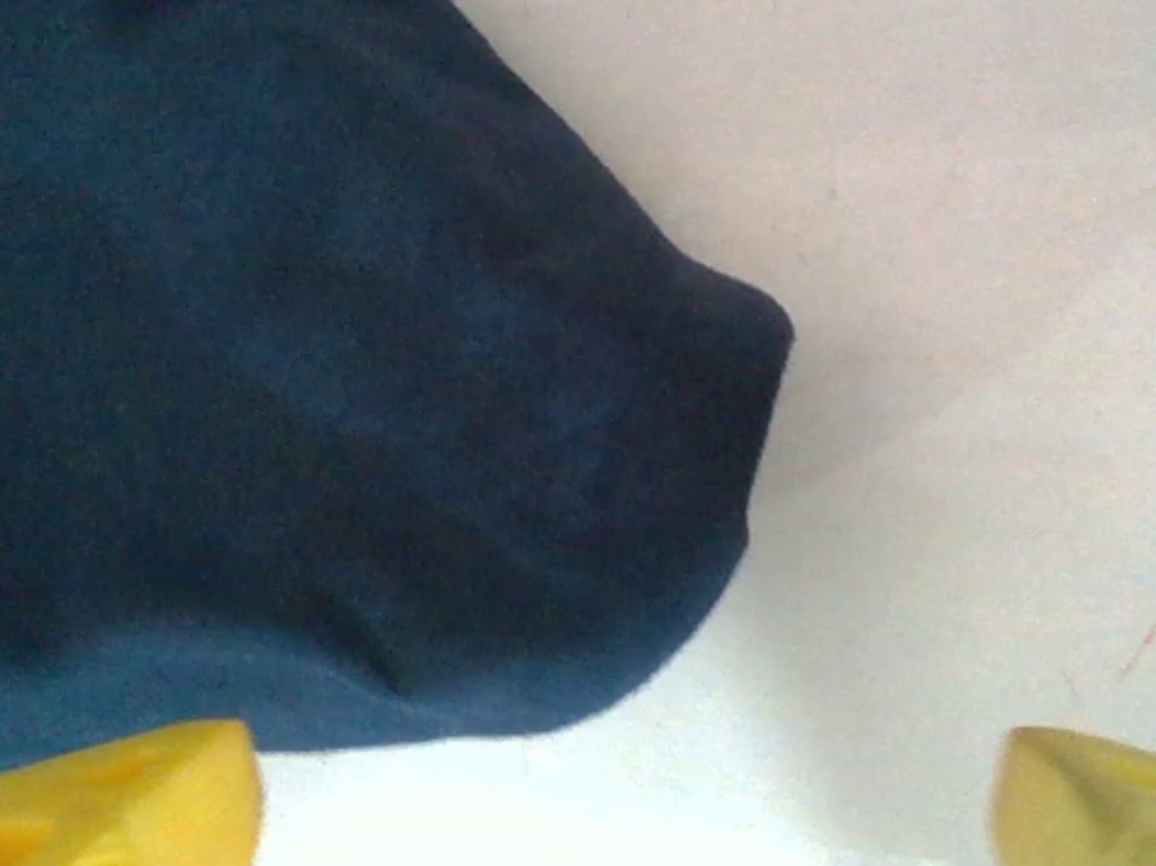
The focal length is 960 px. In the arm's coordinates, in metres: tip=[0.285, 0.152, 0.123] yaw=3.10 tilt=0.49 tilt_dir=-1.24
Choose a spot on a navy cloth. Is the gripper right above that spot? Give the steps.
Navy cloth: at (289, 398)
Going straight down, the gripper lands at: (713, 608)
Gap right in the image: about -0.077 m
Gap up in the image: about 0.038 m
Image right, in the arm's axes = (cos(yaw), sin(yaw)) = (cos(3.10), sin(3.10)) = (-0.999, 0.042)
Image up, in the arm's axes = (-sin(yaw), cos(yaw)) = (-0.042, -0.999)
Move = gap right * image right + gap up * image up = -0.077 * (-0.999, 0.042) + 0.038 * (-0.042, -0.999) = (0.075, -0.041) m
Goal = tip + move = (0.285, 0.152) + (0.075, -0.041) = (0.360, 0.111) m
Distance to move = sqrt(0.075^2 + (-0.041)^2) = 0.085 m
Lined up (within 0.02 m)? 0.085 >= 0.02, so no
